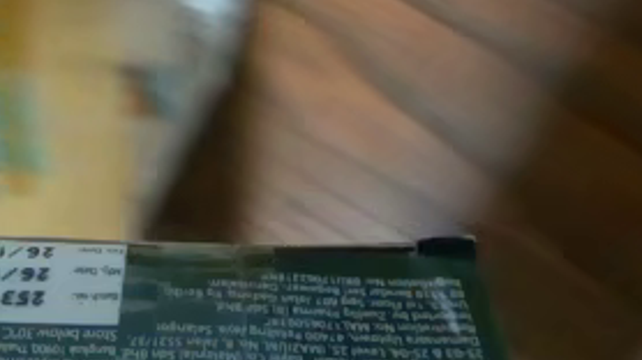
Operator: depth of the surface at (x=333, y=190)
Round it. Reply in plain English.
Robot: The z-distance from the camera to the surface at (x=333, y=190) is 16 cm.
Operator: Depth reading at the surface at (x=550, y=26)? Round it. Reply in plain English.
Robot: Relative to the camera, the surface at (x=550, y=26) sits at a depth of 13 cm.
Operator: depth from camera for the surface at (x=303, y=236)
Round it. Reply in plain English.
Robot: From the look of it, the surface at (x=303, y=236) is 17 cm from the camera.
Operator: Need to know if the surface at (x=5, y=312) is further from the camera than the surface at (x=5, y=213).
Robot: No.
Operator: The surface at (x=264, y=176) and the surface at (x=144, y=335): which is further from the camera? Reply in plain English.
Robot: Comparing the surface at (x=144, y=335) and the surface at (x=264, y=176), the more distant object is the surface at (x=264, y=176).
